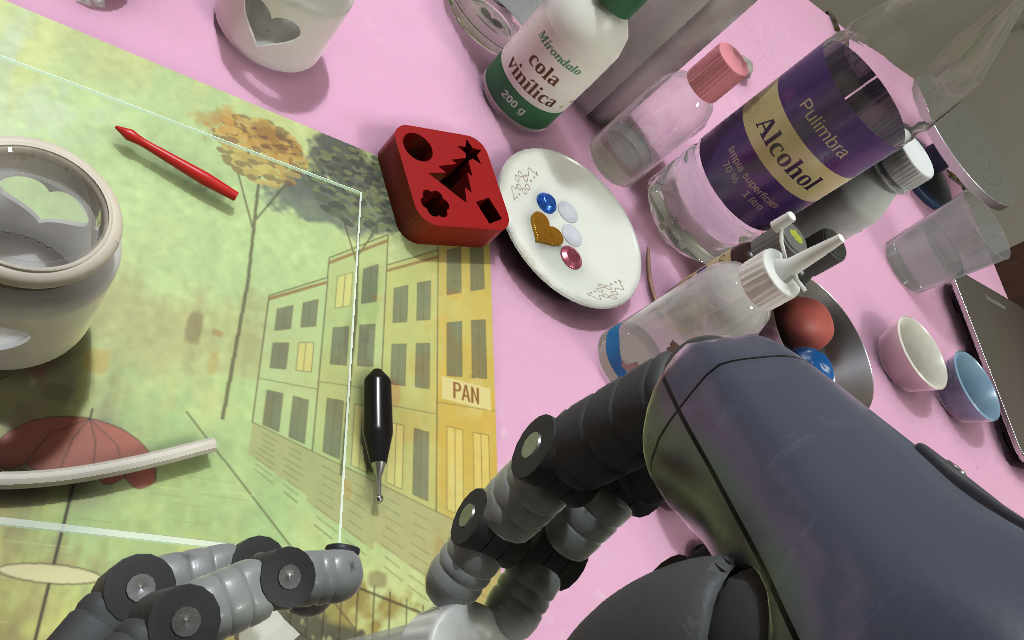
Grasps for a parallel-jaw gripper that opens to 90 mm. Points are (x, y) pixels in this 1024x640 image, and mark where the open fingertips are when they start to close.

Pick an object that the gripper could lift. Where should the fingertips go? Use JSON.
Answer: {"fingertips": [[157, 190], [185, 150]]}

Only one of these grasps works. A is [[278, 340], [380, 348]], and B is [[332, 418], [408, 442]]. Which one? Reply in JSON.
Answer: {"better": "B", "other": "misses"}

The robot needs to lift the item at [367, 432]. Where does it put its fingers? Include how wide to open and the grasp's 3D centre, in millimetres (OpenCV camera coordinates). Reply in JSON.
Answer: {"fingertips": [[335, 430], [407, 441]], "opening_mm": 34, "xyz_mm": [-60, 50, 341]}

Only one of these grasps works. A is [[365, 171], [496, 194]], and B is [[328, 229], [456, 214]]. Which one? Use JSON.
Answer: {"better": "A", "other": "finger_hits_object"}

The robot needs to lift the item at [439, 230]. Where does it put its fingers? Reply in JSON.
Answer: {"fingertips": [[387, 129], [469, 260]]}

